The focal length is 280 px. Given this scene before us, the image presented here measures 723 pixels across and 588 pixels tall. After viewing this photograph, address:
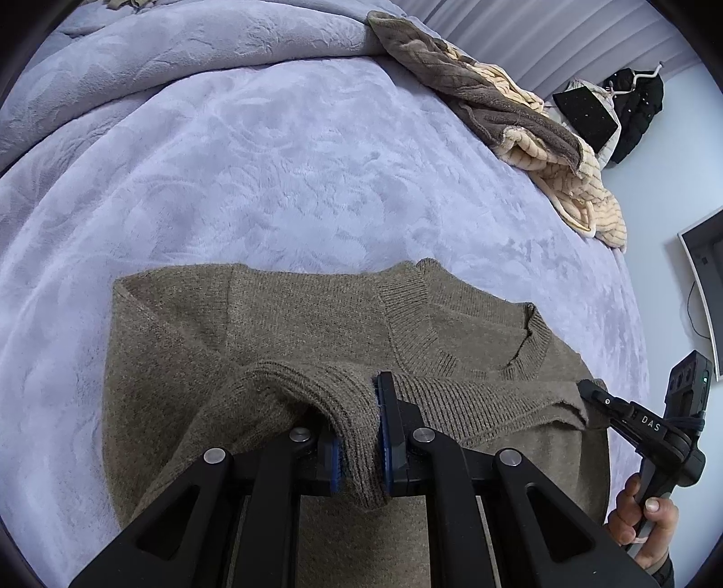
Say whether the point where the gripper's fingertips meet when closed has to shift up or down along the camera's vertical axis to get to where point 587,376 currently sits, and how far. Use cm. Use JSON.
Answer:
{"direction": "down", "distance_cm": 4.2}

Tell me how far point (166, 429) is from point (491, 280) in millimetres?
232

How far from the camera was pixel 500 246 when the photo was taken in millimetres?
230

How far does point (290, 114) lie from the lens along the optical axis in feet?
0.570

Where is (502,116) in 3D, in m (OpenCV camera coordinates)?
(0.191, -0.267, 0.283)

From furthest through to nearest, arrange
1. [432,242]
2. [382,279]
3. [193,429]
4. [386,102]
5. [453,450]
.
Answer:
[386,102] → [432,242] → [382,279] → [193,429] → [453,450]

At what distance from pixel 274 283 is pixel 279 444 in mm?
78

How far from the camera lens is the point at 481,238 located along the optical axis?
8.68 inches

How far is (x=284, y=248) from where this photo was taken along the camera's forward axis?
14.1 cm

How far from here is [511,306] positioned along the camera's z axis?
0.207 meters

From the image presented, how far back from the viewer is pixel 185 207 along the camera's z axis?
0.120m

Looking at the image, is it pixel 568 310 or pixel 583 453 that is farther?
pixel 568 310

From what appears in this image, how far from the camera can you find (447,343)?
0.168 metres

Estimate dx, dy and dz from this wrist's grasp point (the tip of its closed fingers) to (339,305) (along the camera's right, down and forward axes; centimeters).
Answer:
(-1.2, -3.7, 0.7)

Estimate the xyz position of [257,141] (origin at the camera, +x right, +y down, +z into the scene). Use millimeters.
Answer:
(-71, -112, 152)

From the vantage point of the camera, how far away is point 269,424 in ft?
0.339

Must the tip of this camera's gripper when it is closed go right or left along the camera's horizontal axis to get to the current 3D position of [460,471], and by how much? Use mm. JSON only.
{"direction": "right", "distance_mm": 25}

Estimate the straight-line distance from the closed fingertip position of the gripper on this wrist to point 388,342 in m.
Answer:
0.026

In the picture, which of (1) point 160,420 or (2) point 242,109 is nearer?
(1) point 160,420

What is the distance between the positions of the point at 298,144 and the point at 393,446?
0.614 ft

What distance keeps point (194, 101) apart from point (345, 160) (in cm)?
13.8

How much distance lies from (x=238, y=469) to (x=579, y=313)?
367 mm

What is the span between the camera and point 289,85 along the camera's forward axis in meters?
0.191

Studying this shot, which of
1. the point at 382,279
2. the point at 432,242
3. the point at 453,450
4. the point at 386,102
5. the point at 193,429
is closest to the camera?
the point at 453,450

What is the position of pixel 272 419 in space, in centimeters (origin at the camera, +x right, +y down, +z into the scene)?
(-3.7, 4.5, 10.4)

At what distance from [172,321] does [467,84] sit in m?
0.426

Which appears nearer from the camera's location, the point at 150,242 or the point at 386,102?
the point at 150,242
